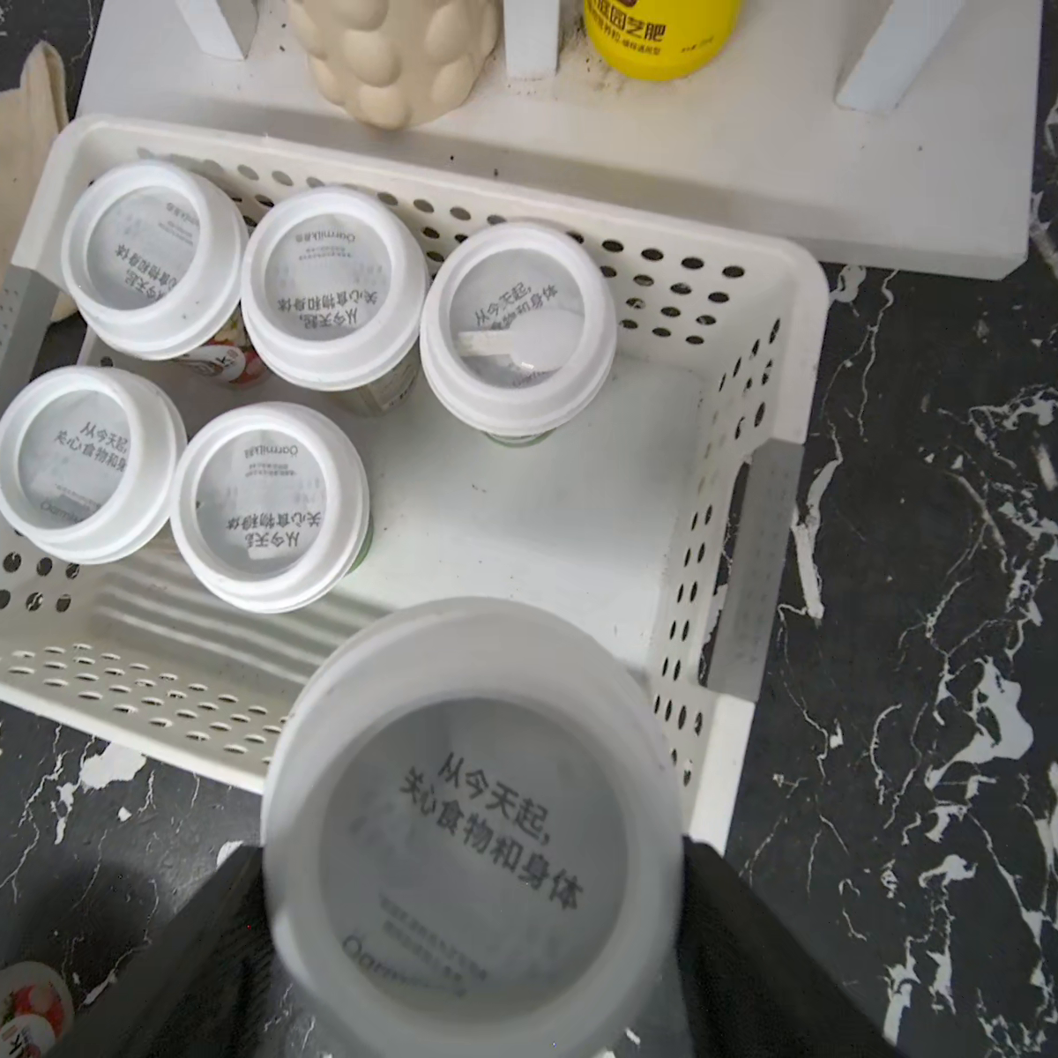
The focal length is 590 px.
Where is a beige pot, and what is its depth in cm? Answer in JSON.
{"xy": [397, 56], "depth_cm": 25.3}
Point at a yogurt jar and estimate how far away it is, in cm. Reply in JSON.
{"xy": [332, 262], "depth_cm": 22.8}
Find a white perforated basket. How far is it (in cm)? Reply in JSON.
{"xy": [626, 526], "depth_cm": 27.5}
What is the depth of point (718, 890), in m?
0.081
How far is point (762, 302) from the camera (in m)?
0.219
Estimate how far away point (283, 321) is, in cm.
22.5
